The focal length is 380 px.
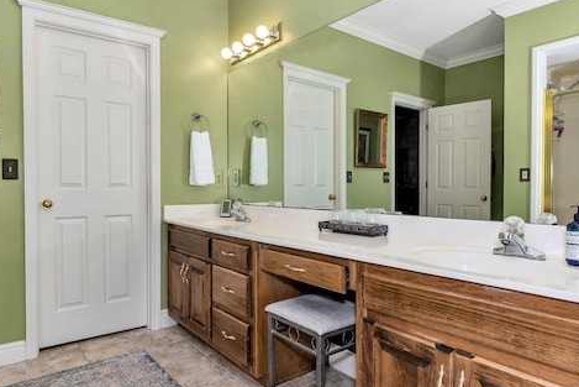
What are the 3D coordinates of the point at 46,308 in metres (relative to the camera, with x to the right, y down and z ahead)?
(-1.55, 0.73, 2.30)

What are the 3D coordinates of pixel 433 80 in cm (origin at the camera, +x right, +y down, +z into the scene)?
(64, -51, 179)

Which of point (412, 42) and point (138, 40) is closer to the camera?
point (412, 42)

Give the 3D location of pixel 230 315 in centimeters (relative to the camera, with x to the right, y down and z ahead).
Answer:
(-32, 65, 200)

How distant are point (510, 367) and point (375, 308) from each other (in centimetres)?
42

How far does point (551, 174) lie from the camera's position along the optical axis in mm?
1452

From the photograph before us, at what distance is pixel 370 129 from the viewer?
6.79 feet

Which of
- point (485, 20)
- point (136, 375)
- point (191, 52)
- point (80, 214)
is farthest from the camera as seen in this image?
point (191, 52)

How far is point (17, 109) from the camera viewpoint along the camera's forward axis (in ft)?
6.95

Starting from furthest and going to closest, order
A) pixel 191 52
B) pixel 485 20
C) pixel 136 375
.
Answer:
pixel 191 52
pixel 136 375
pixel 485 20

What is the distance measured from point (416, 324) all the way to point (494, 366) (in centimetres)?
23

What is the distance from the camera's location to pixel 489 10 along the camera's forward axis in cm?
161

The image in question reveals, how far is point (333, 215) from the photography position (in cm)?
221

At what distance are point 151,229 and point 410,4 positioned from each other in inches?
82.6

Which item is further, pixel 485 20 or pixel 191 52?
pixel 191 52

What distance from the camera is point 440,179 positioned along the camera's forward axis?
5.84 ft

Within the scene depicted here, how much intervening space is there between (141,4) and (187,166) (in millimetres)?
1166

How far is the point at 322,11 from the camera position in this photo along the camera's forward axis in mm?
2319

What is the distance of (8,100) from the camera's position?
6.85 ft

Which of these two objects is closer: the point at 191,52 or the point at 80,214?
the point at 80,214

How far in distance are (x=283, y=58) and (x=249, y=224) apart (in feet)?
3.72

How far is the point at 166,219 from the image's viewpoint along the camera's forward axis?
106 inches

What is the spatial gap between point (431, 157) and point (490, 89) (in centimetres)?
36
